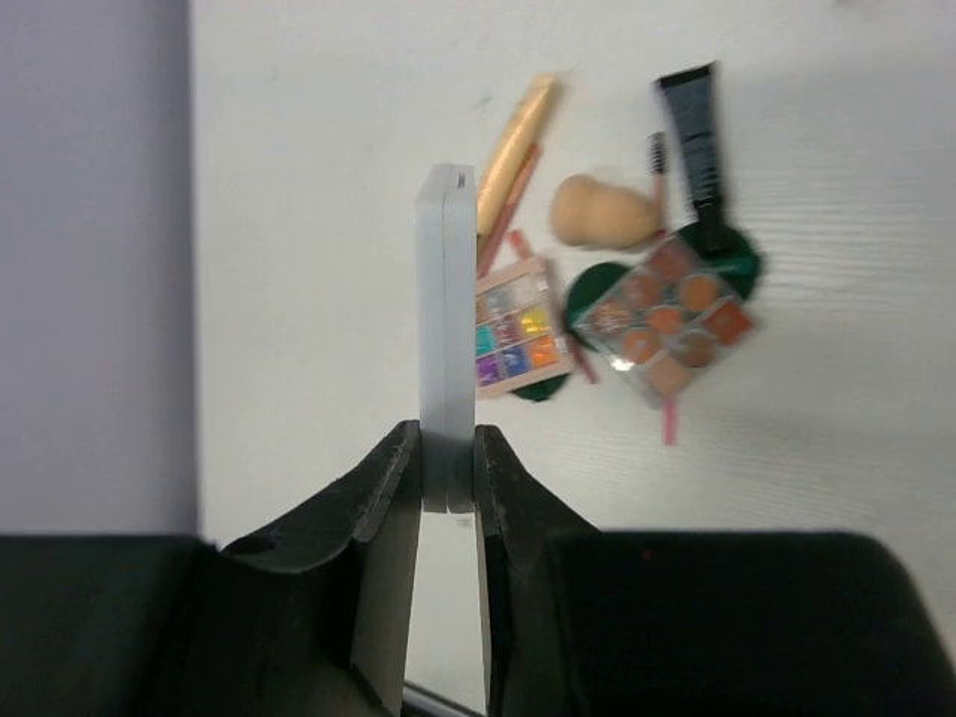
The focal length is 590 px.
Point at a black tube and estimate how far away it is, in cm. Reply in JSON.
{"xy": [695, 127], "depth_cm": 31.2}
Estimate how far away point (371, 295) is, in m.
0.42
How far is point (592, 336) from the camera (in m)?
0.34
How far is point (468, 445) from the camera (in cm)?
13.0
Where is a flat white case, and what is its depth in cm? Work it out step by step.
Position in the image: (445, 315)
Endpoints: (418, 339), (474, 339)
Apparent size = 474 − 418 = 56 px
True size ≈ 1.2 cm
Depth = focal length × true size / apparent size = 590 × 1.2 / 56 = 12.6 cm
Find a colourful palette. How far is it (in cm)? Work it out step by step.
Position in the image: (516, 329)
Endpoints: (500, 269), (527, 385)
Apparent size = √((527 − 500)² + (385 − 269)²) = 119 px
True size ≈ 7.6 cm
Depth = focal length × true size / apparent size = 590 × 7.6 / 119 = 37.7 cm
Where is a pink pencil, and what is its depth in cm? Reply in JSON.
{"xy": [669, 421], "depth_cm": 33.6}
